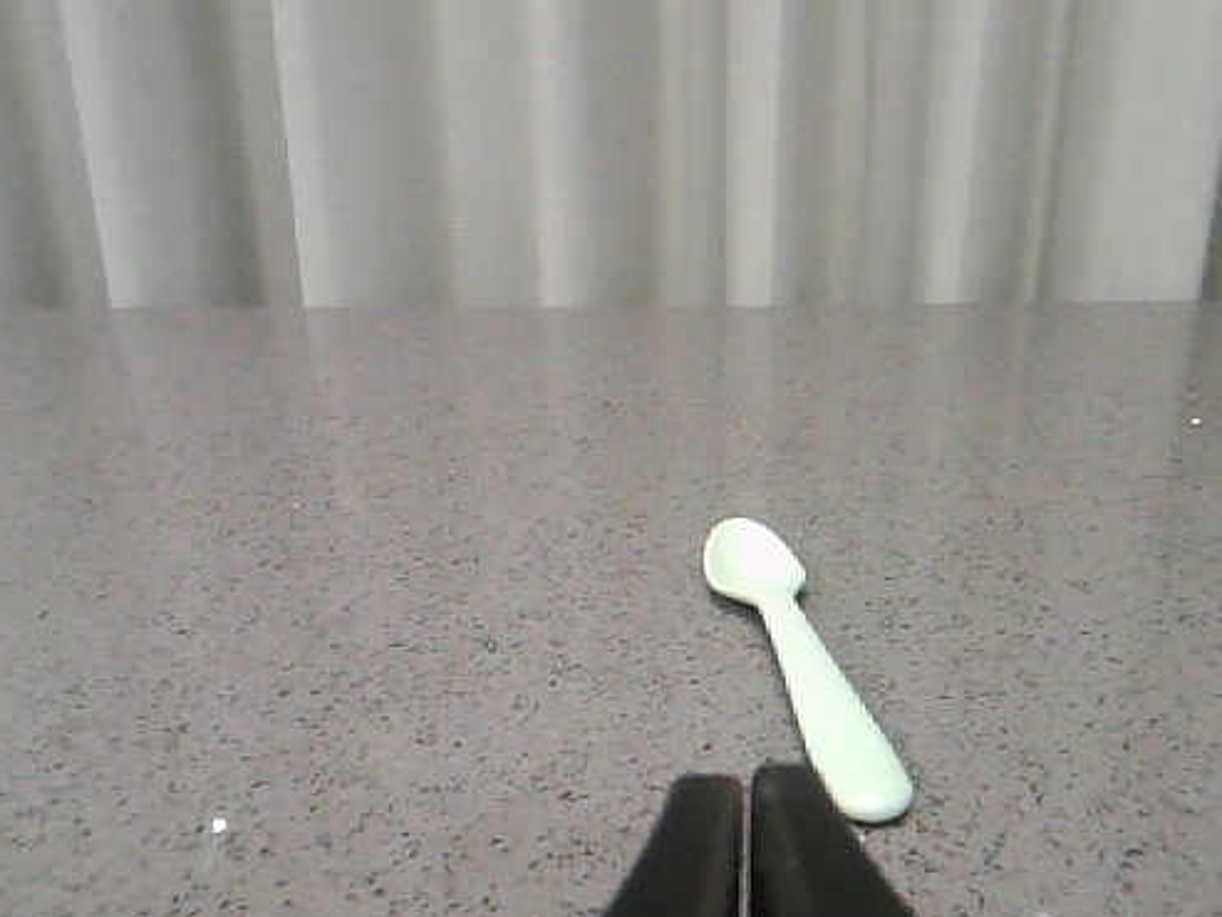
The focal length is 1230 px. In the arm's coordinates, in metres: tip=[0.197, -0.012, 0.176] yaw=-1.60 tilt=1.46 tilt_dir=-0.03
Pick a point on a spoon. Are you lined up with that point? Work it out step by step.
Spoon: pixel (752, 568)
Spot straight below the gripper: below the image
Gap right in the image ≈ 0.011 m
Gap up in the image ≈ 0.256 m
Image right, in the arm's axes = (cos(yaw), sin(yaw)) = (cos(-1.60), sin(-1.60)) = (-0.029, -1.000)
Image up, in the arm's axes = (-sin(yaw), cos(yaw)) = (1.000, -0.029)
Move = gap right × image right + gap up × image up = 0.011 × (-0.029, -1.000) + 0.256 × (1.000, -0.029) = (0.256, -0.018) m
Target = tip + move = (0.197, -0.012) + (0.256, -0.018) = (0.453, -0.030) m
Length of the move = √(0.256² + (-0.018)²) = 0.257 m
Lined up (within 0.02 m)? 0.257 ≥ 0.02, so no
